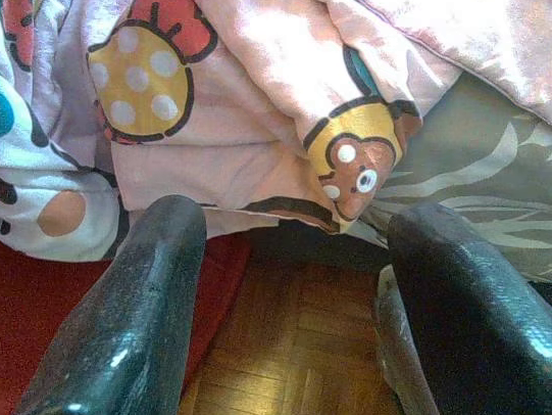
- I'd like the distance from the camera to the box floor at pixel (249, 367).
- not in the image
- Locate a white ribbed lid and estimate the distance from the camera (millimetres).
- not in this picture
